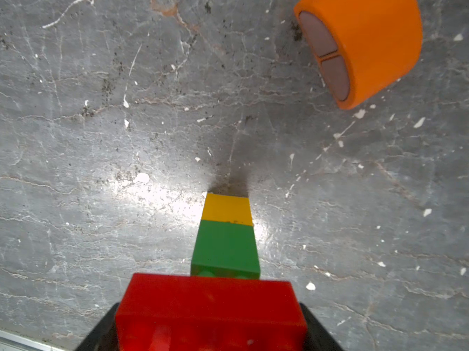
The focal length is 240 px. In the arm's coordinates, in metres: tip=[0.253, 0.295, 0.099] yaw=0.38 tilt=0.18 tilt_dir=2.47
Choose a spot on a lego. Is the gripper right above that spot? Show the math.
Lego: pixel (206, 331)
Spot straight below the gripper: (212, 314)
Gap right in the picture ~ -0.001 m
Gap up in the picture ~ 0.009 m (as if seen from straight overhead; perspective puts the point's pixel below the landing spot)
Picture right, in the arm's axes = (cos(yaw), sin(yaw)) = (cos(0.38), sin(0.38)) = (0.929, 0.371)
Picture up, in the arm's axes = (-sin(yaw), cos(yaw)) = (-0.371, 0.929)
Move = gap right * picture right + gap up * picture up = -0.001 * (0.929, 0.371) + 0.009 * (-0.371, 0.929) = (-0.004, 0.008) m
Goal = tip + move = (0.253, 0.295) + (-0.004, 0.008) = (0.249, 0.303) m
Length of the move = sqrt((-0.004)**2 + 0.008**2) = 0.009 m
Lined up (within 0.02 m)? 0.009 < 0.02, so yes
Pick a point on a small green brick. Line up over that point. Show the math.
Small green brick: pixel (224, 253)
Spot straight below the gripper: (212, 314)
Gap right in the picture ~ 0.004 m
Gap up in the picture ~ 0.012 m
Picture right, in the arm's axes = (cos(yaw), sin(yaw)) = (cos(0.38), sin(0.38)) = (0.929, 0.371)
Picture up, in the arm's axes = (-sin(yaw), cos(yaw)) = (-0.371, 0.929)
Move = gap right * picture right + gap up * picture up = 0.004 * (0.929, 0.371) + 0.012 * (-0.371, 0.929) = (-0.001, 0.013) m
Goal = tip + move = (0.253, 0.295) + (-0.001, 0.013) = (0.252, 0.308) m
Length of the move = sqrt((-0.001)**2 + 0.013**2) = 0.013 m
Lined up already (within 0.02 m)? 0.013 < 0.02, so yes
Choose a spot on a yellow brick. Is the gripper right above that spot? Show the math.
Yellow brick: pixel (227, 209)
Spot straight below the gripper: (212, 314)
Gap right in the picture ~ 0.004 m
Gap up in the picture ~ 0.015 m
Picture right, in the arm's axes = (cos(yaw), sin(yaw)) = (cos(0.38), sin(0.38)) = (0.929, 0.371)
Picture up, in the arm's axes = (-sin(yaw), cos(yaw)) = (-0.371, 0.929)
Move = gap right * picture right + gap up * picture up = 0.004 * (0.929, 0.371) + 0.015 * (-0.371, 0.929) = (-0.002, 0.015) m
Goal = tip + move = (0.253, 0.295) + (-0.002, 0.015) = (0.251, 0.310) m
Length of the move = sqrt((-0.002)**2 + 0.015**2) = 0.015 m
Lined up (within 0.02 m)? 0.015 < 0.02, so yes
